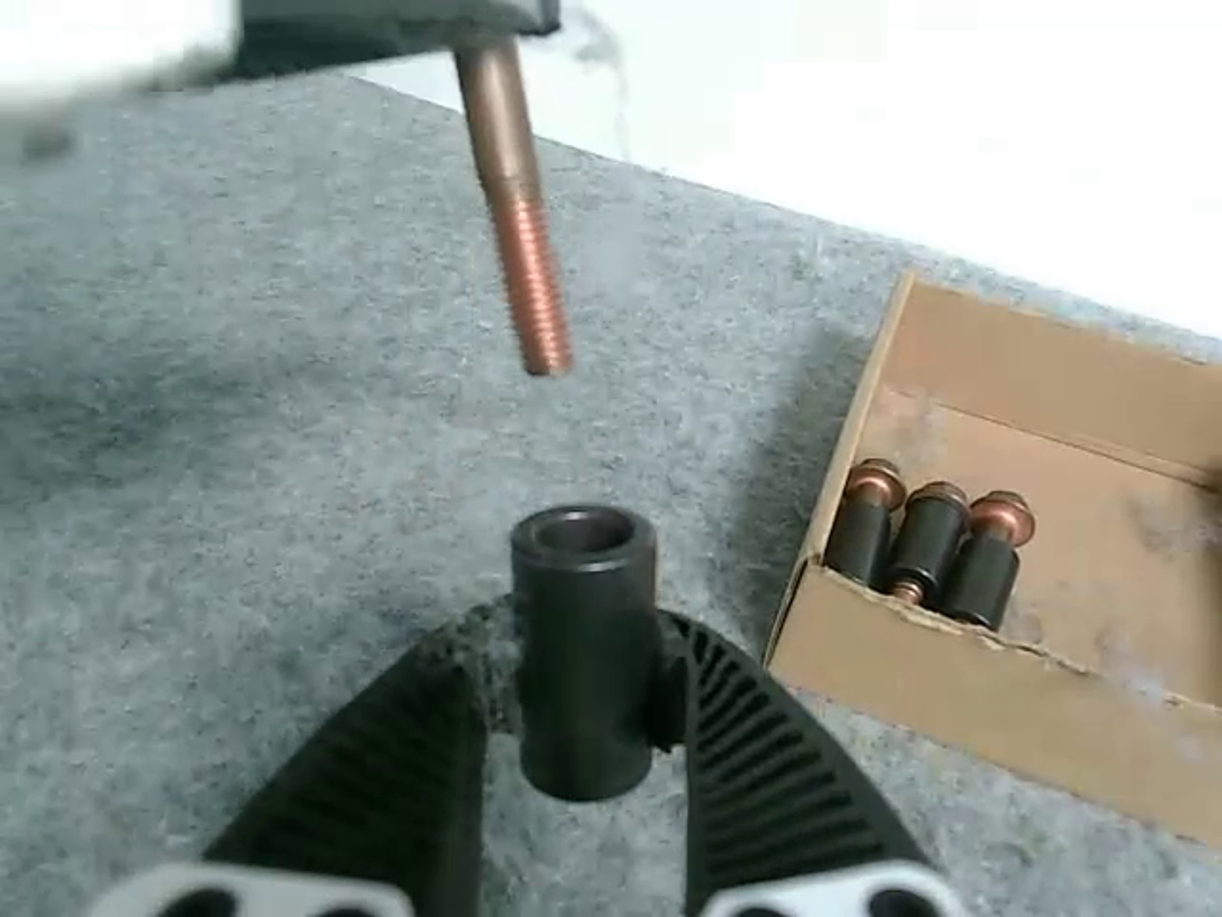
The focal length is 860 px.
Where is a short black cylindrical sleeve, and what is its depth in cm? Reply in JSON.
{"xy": [583, 574], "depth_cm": 10.0}
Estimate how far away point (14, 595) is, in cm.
22.1
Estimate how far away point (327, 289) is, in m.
0.357
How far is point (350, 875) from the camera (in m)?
0.077
